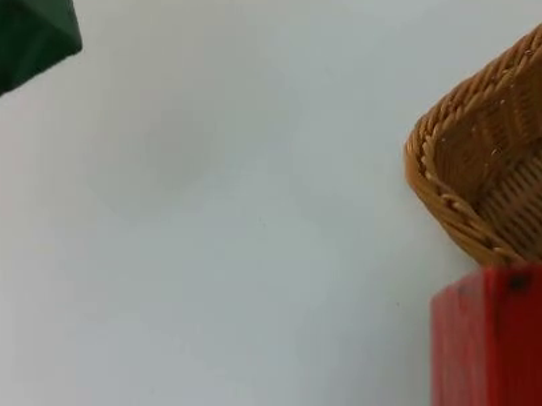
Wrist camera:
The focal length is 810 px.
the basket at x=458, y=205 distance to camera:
36.9 cm
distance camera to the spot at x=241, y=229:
44.0 cm
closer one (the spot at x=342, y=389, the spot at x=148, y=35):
The spot at x=342, y=389
